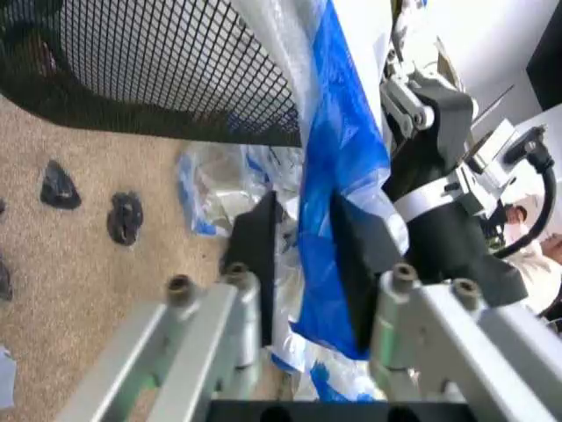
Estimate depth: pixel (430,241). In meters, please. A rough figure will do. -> 0.20 m, roughly.
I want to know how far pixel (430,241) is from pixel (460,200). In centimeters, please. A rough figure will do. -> ~3 cm
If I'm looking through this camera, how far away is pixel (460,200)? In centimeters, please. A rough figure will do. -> Looks like 20 cm.
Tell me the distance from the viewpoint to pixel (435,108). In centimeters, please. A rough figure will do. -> 19 cm or so.
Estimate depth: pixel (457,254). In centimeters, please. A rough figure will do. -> Its depth is about 19 cm.
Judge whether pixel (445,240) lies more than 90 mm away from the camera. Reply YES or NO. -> YES.
